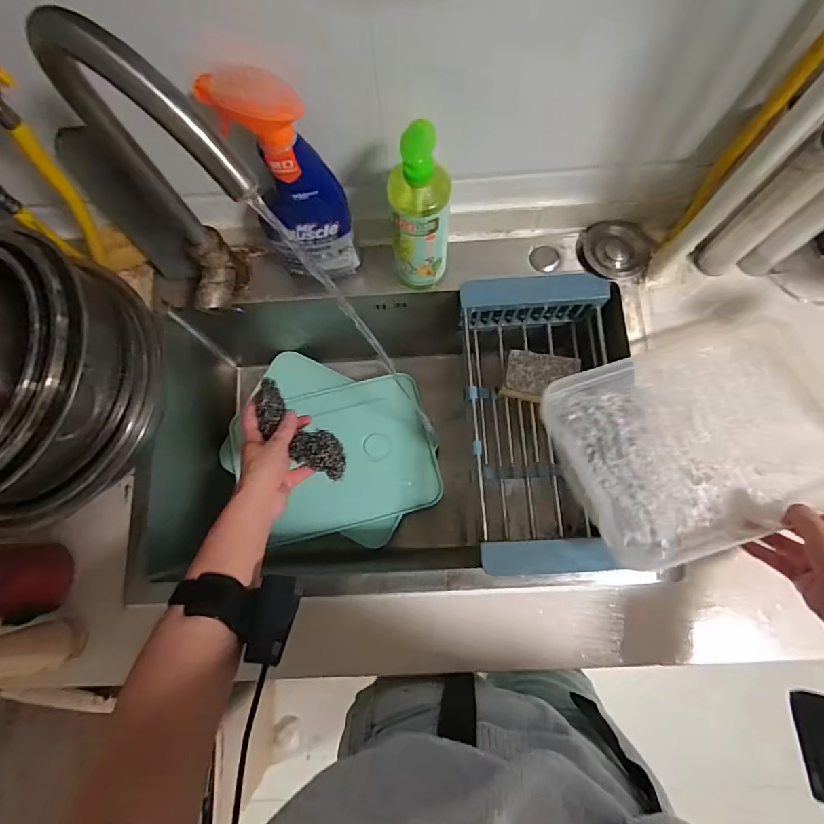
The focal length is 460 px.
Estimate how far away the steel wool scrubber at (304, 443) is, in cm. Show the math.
Endpoints: (253, 396), (342, 476)
Actual size ≈ 13.9 cm
Size in pixels = sqrt((342 - 253)^2 + (476 - 396)^2) = 120 px
Distance = focal length * actual size / size in pixels = 460 * 13.9 / 120 = 53.3 cm
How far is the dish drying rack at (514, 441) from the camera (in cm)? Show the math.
Endpoints: (538, 275), (563, 575)
Actual size ≈ 39.3 cm
Size in pixels = sqrt((563 - 538)^2 + (575 - 275)^2) = 301 px
Distance = focal length * actual size / size in pixels = 460 * 39.3 / 301 = 60.1 cm
